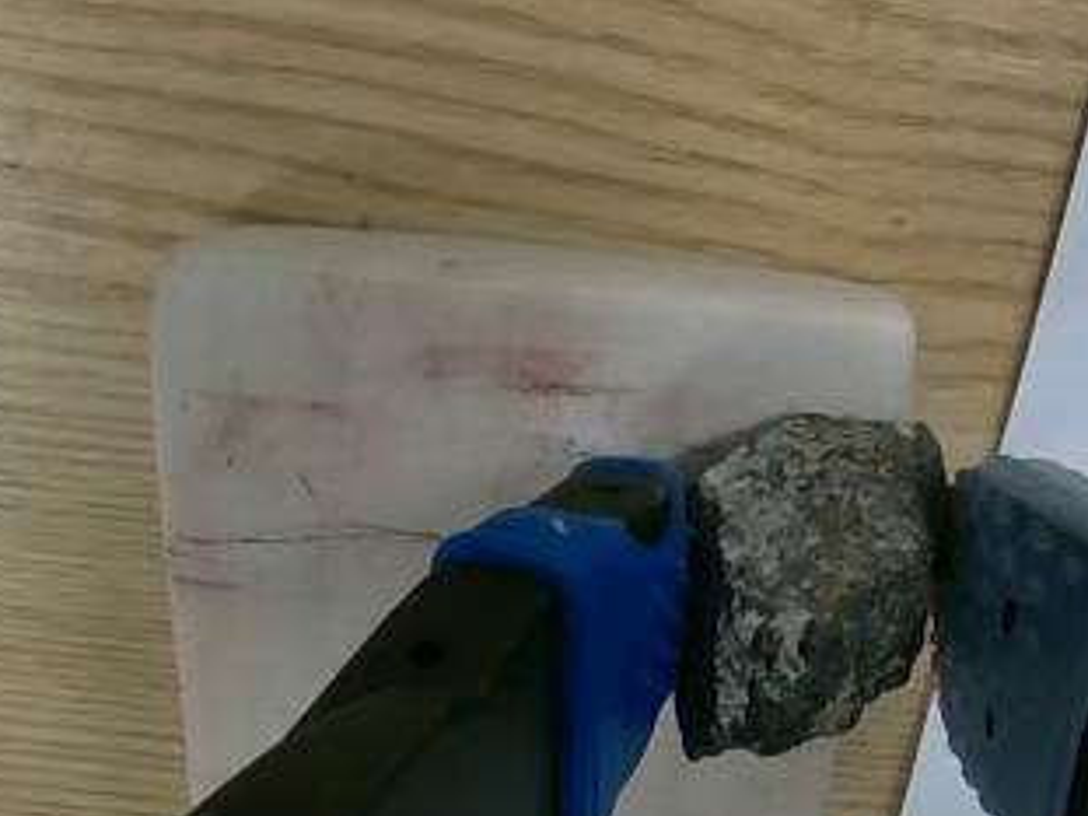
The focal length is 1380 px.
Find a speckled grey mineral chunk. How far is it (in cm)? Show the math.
Position in the image: (823, 516)
Endpoints: (691, 582), (929, 599)
Apparent span = sqrt((929 - 691)^2 + (599 - 582)^2) = 239 px
Real span ≈ 2.2 cm
Distance = focal length * real span / apparent span = 1380 * 2.2 / 239 = 12.7 cm
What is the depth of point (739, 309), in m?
0.104
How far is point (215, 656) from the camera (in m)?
0.119
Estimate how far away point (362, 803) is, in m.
0.085
